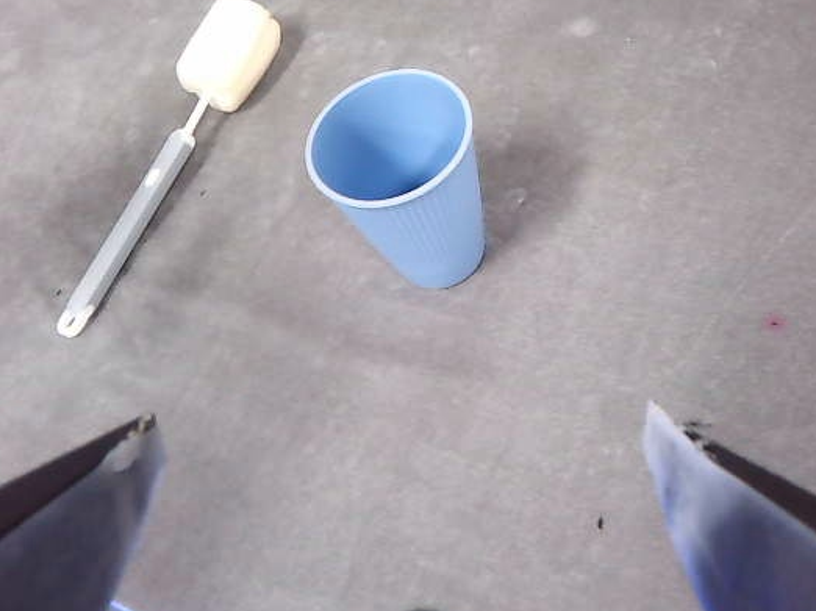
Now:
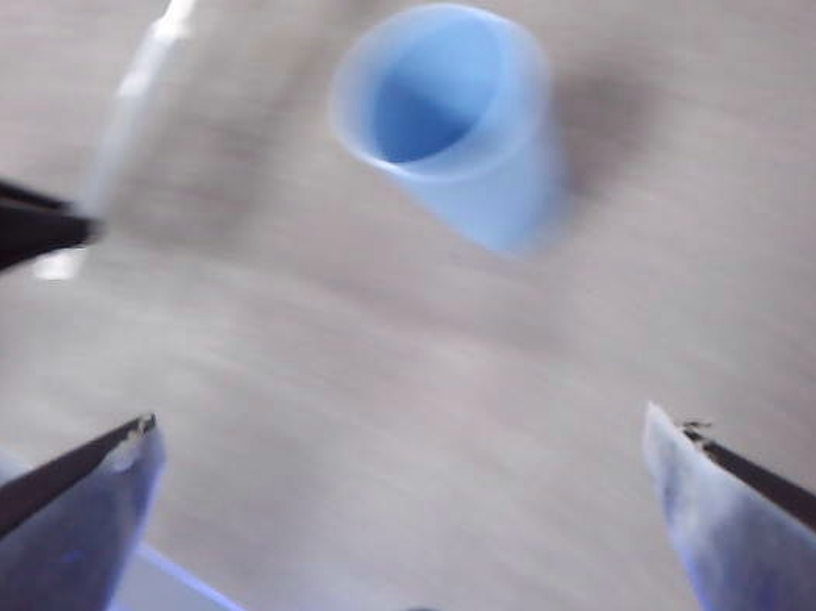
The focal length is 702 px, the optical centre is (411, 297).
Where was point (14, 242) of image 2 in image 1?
moved
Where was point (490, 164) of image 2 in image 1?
[439, 200]
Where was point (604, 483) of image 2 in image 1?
[529, 501]
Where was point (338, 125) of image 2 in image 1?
[292, 173]
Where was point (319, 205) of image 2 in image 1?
[270, 244]
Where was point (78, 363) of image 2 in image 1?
[11, 387]
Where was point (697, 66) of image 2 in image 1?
[615, 141]
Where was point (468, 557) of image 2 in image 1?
[400, 572]
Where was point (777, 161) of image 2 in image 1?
[681, 223]
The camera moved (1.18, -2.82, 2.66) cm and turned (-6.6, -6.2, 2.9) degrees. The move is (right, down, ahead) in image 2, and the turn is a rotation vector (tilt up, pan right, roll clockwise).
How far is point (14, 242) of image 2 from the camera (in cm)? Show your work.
Match in image 1: it moved, so can't triangulate
Depth by eye ≈ 35.9 cm
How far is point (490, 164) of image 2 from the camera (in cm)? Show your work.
Match in image 1: (439, 200)
Lens distortion: small
Corrected for the turn = (439, 200) rotated by (6.6, 6.2, -2.9) degrees = (510, 111)
Disparity in y = 111 - 164 = -53 px
Pixels from centre = 111 - 297 = -186 px
Depth = (focal length * move down - pixels from centre * move ahead) / disparity = (702 * (-2.82) - (-186) * 2.66) / (-53) = (-1979.64 - (-494.76)) / (-53) = -1484.88 / (-53) = 28.0 cm
